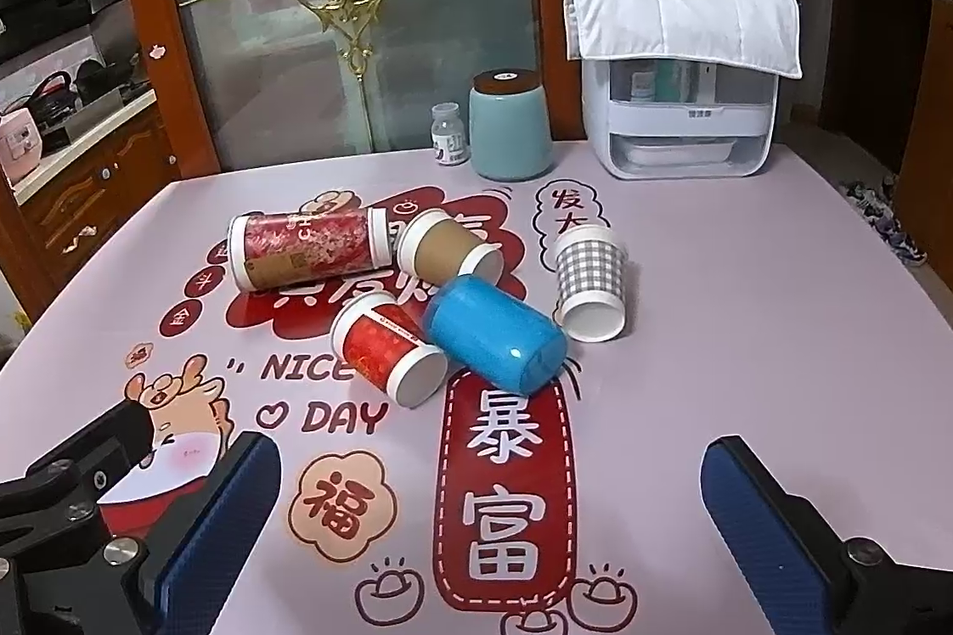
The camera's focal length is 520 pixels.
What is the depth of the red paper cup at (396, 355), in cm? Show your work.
Physical size: about 9.9 cm
Edges: (344, 306), (434, 392)
Size in the image = sqrt((434 - 344)^2 + (392 - 306)^2) = 124 px
Distance from the camera = focal length * physical size / size in the image = 520 * 9.9 / 124 = 41.5 cm
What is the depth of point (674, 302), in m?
0.48
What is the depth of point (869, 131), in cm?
240.3
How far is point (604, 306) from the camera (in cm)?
41.9
